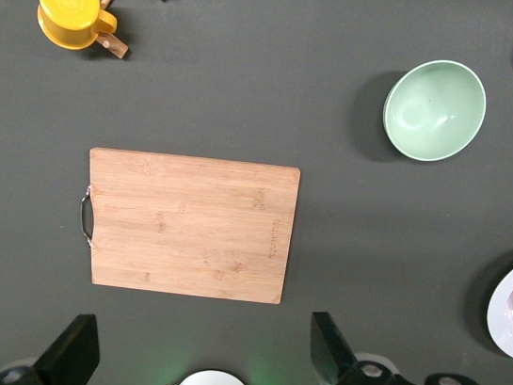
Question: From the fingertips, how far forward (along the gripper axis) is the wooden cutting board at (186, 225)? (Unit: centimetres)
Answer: 43.0 cm forward.

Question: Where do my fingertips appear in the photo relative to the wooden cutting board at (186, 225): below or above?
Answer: The fingertips appear below the wooden cutting board at (186, 225) in the photo.

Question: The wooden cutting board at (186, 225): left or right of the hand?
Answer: It's left for the wooden cutting board at (186, 225).

